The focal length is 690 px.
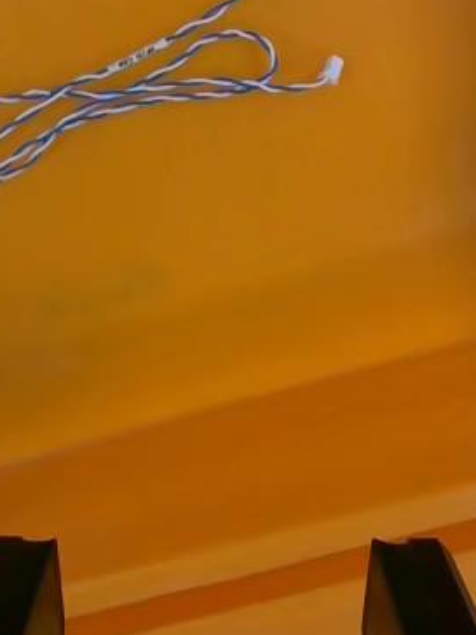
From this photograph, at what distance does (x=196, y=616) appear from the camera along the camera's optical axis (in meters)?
0.254

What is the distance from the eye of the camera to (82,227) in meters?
0.244

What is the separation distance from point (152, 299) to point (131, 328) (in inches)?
0.61

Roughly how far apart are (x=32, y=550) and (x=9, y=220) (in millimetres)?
162

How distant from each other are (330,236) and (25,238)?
111 millimetres

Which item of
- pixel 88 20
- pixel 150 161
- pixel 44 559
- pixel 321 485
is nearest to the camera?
pixel 44 559

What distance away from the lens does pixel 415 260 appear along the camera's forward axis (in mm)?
261

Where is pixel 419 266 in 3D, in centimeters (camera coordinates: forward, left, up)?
(26.2, -6.8, 2.0)

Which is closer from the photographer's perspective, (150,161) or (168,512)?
(150,161)

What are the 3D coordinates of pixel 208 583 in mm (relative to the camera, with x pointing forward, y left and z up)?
(244, 10, -88)

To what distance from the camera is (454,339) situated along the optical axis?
0.919ft

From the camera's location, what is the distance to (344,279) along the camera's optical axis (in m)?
0.263

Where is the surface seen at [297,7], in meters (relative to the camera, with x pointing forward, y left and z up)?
(0.211, -0.019, 0.099)

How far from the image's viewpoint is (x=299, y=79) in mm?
223

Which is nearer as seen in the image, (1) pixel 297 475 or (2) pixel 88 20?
(2) pixel 88 20

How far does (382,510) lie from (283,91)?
14.2 cm

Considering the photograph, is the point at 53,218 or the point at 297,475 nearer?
the point at 53,218

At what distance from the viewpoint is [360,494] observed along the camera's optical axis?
0.805 feet

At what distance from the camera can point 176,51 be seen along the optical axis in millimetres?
215

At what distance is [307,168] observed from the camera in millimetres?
239

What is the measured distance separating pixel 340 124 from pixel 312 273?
0.057 metres

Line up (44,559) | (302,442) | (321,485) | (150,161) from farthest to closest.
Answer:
(302,442), (321,485), (150,161), (44,559)

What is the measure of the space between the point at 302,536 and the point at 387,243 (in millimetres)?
106
